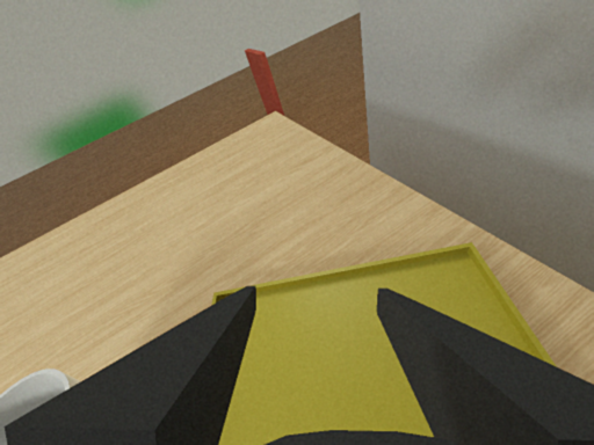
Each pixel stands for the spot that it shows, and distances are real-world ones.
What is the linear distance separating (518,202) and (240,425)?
2.137 ft

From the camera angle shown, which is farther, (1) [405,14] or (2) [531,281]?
(1) [405,14]

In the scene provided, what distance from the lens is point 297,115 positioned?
2.454 m

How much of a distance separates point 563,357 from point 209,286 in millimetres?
347

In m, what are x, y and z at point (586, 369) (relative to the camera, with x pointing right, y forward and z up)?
(0.215, 0.188, -0.109)

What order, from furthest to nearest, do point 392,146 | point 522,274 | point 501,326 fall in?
point 392,146
point 522,274
point 501,326

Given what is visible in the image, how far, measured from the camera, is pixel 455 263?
0.262 m

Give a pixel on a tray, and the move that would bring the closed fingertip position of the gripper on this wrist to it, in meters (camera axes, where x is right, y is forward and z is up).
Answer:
(346, 349), offset (0.035, 0.088, -0.074)

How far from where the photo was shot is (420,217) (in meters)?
0.315

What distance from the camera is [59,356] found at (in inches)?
12.61

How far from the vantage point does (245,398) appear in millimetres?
232

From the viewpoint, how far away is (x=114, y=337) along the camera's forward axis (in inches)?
12.48

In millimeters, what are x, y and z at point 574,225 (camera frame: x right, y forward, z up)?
(519, 473, -5)

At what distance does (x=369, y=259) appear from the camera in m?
0.295

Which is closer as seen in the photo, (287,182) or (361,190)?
(361,190)

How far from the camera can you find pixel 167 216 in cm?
46.1

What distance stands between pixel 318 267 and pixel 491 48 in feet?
1.590

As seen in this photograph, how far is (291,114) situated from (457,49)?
7.175 feet
